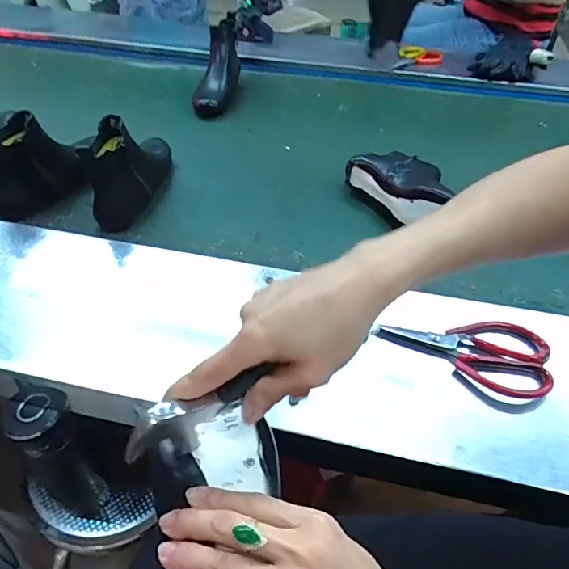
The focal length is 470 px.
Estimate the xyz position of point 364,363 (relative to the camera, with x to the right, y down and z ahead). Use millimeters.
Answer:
(88, 86, 508)

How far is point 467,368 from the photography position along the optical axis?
513 mm

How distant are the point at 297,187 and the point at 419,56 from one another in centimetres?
62.7

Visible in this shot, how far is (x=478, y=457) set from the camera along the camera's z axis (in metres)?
0.445

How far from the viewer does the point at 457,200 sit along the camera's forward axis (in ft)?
1.041

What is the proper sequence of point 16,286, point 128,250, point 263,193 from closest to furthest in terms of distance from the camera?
point 16,286, point 128,250, point 263,193

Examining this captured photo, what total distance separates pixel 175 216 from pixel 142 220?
55 millimetres

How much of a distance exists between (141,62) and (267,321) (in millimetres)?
1175

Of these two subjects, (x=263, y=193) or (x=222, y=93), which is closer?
(x=263, y=193)

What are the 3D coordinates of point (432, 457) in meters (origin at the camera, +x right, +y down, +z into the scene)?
(0.140, 0.164, 0.443)

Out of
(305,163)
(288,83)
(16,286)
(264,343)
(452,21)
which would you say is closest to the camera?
(264,343)

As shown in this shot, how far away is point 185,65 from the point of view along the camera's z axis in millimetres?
1221

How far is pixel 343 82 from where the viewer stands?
1.141m

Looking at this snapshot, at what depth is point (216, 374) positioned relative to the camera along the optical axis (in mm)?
293

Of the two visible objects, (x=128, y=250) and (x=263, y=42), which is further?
(x=263, y=42)

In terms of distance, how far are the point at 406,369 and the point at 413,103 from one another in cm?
85.4

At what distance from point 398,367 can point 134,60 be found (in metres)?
1.107

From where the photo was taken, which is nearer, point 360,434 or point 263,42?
point 360,434

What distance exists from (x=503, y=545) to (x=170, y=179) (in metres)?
0.728

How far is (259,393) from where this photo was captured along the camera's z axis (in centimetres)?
30.4

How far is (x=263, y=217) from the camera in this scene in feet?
2.554

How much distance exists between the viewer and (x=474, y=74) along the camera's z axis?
114.1 centimetres

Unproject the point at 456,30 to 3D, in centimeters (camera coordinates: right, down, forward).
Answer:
(49.9, -73.9, 135.4)
